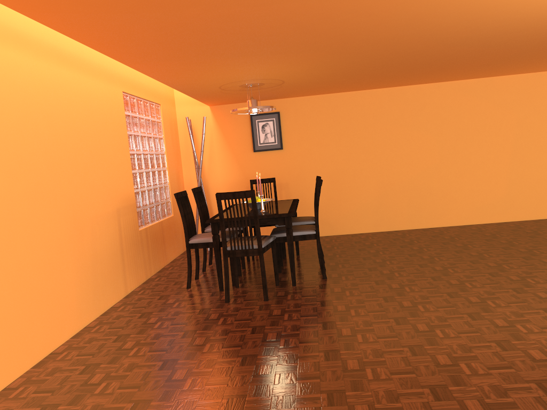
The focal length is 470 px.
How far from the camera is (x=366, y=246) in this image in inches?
196

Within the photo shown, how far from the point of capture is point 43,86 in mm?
2918

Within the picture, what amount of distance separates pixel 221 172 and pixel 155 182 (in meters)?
1.13

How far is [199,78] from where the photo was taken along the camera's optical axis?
391cm

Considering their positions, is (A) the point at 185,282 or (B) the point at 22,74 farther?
(A) the point at 185,282

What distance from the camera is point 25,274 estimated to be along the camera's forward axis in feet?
8.48

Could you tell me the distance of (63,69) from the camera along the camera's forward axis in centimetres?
318

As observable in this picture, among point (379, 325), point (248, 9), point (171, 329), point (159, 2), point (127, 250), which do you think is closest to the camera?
point (159, 2)

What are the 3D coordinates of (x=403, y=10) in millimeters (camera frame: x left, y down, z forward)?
(-685, -1025, 2495)

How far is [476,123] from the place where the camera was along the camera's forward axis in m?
5.57

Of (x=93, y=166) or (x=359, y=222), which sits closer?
(x=93, y=166)

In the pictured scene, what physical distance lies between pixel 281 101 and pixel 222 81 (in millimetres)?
1682

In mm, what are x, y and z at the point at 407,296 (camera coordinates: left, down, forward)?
(-904, 615, 3199)

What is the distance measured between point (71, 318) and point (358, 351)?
1.82m

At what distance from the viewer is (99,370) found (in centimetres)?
245

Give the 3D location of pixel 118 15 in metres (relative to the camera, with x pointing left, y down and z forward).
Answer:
(0.71, -0.86, 2.16)

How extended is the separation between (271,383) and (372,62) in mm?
2785

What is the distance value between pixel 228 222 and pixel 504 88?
13.0 feet

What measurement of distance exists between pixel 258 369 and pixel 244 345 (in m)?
0.32

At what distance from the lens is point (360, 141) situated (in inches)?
224

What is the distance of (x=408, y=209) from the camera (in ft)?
18.8

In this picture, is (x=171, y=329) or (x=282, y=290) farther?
(x=282, y=290)

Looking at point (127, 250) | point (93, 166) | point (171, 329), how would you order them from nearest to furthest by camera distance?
point (171, 329)
point (93, 166)
point (127, 250)
